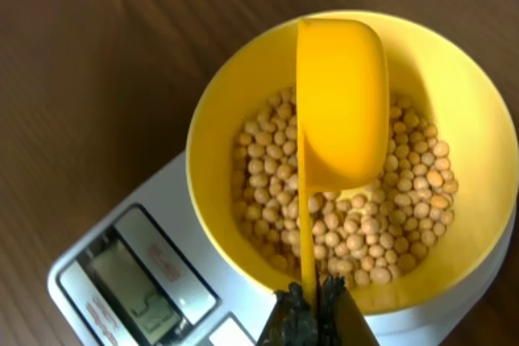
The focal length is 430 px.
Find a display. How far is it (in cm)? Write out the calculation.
Position in the image: (115, 266)
Edges: (103, 252), (167, 332)
Size in the image = √((167 - 103)² + (332 - 252)²) = 102 px
Actual size ≈ 5.1 cm
Depth = focal length · actual size / size in the image = 430 · 5.1 / 102 = 21.5 cm
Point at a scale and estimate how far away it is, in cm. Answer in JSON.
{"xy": [165, 312], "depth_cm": 19.6}
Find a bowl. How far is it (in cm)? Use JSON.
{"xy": [434, 73], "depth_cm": 17.6}
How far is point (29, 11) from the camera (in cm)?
28.8
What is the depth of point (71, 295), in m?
0.203
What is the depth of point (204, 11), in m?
0.283
